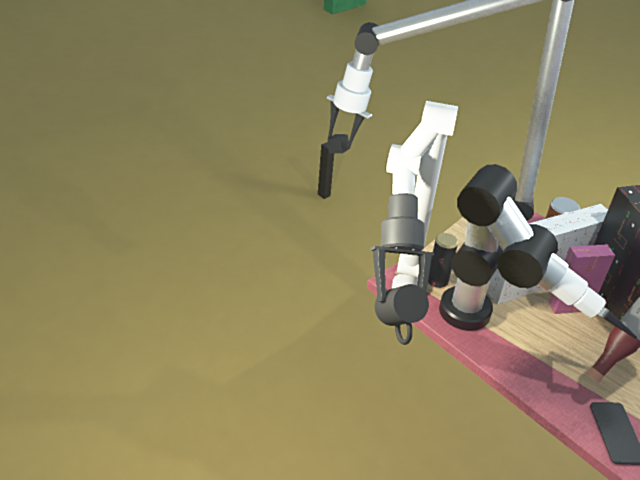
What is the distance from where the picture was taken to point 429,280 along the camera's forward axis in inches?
66.59

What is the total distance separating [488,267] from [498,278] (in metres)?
0.185

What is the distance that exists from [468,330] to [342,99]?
0.618 meters

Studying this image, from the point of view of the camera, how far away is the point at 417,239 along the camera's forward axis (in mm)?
1271

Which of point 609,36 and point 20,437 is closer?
point 20,437

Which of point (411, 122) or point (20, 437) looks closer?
point (20, 437)

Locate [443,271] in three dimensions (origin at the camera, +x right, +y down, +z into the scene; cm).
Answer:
(28.8, 7.4, 165.4)

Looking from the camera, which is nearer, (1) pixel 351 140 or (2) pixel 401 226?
(2) pixel 401 226

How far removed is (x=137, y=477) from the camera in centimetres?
195.4

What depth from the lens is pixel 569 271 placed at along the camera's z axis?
139.5 cm

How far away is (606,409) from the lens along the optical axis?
4.717 ft

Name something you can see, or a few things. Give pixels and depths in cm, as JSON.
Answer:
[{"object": "can", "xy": [442, 260], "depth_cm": 163.3}, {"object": "bottle", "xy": [618, 344], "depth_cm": 140.4}]

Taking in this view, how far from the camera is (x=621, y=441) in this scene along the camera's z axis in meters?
1.380

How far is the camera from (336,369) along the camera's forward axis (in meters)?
2.290

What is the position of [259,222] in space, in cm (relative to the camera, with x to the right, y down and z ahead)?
(-24.3, -7.0, 284.5)

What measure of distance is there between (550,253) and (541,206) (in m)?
1.748

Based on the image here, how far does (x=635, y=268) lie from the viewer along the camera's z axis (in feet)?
5.050

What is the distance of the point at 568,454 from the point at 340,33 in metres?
2.952
